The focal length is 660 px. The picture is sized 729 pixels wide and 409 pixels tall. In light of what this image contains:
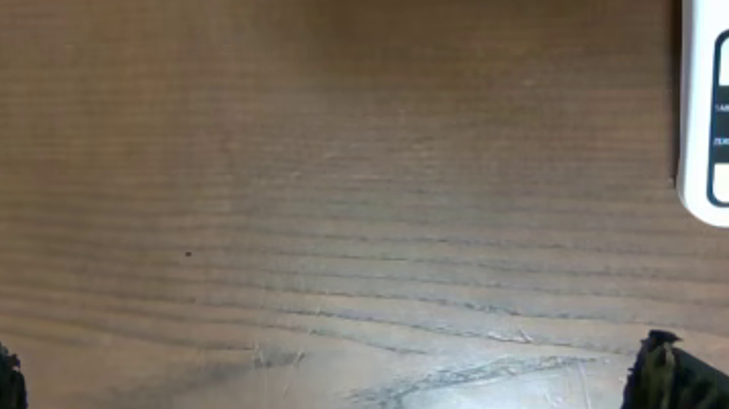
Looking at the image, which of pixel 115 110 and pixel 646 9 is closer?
pixel 646 9

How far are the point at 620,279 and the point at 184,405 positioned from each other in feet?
0.558

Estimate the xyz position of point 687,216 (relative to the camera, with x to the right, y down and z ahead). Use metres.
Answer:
(0.109, 0.004, 0.230)

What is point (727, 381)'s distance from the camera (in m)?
0.085

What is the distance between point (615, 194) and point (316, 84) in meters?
0.112

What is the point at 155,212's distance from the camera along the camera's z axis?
25.5 centimetres

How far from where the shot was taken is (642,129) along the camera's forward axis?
22.8cm

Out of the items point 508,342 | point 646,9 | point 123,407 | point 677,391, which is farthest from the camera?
point 123,407

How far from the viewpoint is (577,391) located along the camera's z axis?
243 millimetres

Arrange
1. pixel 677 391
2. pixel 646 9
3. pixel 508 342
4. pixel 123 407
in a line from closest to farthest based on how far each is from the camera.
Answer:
pixel 677 391 → pixel 646 9 → pixel 508 342 → pixel 123 407

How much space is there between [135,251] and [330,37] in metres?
0.113

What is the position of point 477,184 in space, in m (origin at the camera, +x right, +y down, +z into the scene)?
(0.040, -0.008, 0.238)

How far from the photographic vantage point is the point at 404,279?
246 mm

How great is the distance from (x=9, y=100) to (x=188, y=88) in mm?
77

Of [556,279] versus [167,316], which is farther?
[167,316]

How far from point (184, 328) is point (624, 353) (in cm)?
16.2

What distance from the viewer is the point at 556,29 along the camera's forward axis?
0.747 ft

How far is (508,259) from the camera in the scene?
0.787 ft

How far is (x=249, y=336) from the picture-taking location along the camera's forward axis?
0.840ft

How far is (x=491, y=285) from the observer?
0.793 ft

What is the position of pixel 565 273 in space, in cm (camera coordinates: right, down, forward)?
(7.0, 2.4, 23.8)

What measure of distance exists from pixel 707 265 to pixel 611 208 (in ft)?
0.120

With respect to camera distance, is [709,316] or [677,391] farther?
[709,316]
